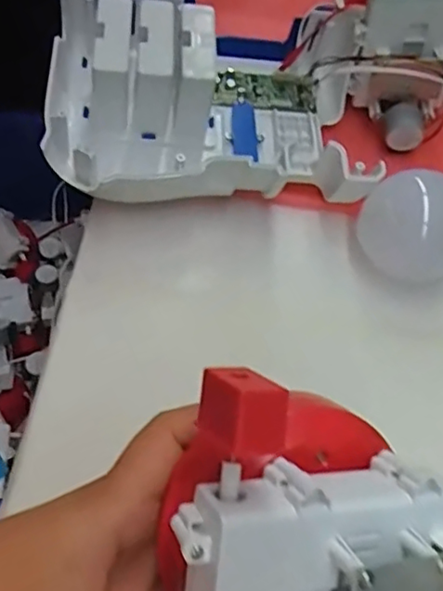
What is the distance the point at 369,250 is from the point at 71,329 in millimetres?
166

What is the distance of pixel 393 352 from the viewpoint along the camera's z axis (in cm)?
32.2

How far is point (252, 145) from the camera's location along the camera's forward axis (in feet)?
1.174

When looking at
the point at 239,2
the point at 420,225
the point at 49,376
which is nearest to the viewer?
the point at 49,376

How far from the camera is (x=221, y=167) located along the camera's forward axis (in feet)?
1.024

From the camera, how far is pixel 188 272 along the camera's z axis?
319mm

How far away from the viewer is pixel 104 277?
313 millimetres

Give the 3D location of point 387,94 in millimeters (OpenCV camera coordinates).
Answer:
(107, -130, 384)

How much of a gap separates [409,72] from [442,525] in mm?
275

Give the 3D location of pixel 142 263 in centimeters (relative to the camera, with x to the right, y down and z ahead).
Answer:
(-4.2, -1.7, 31.6)

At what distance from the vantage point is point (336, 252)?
1.144 ft

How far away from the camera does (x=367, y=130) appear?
39.9 centimetres

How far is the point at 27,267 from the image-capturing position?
2.095 feet

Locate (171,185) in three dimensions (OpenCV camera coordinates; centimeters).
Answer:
(-2.7, -5.9, 31.8)

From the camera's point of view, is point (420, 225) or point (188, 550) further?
point (420, 225)

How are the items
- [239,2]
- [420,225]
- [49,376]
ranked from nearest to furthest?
[49,376] < [420,225] < [239,2]

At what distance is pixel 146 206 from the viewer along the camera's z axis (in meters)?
0.330

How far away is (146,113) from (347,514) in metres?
0.246

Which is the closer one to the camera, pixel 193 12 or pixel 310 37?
pixel 193 12

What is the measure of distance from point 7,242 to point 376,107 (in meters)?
0.427

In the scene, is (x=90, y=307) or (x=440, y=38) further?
(x=440, y=38)

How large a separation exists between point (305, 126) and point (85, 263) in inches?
6.44

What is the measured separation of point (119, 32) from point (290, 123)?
0.118 metres
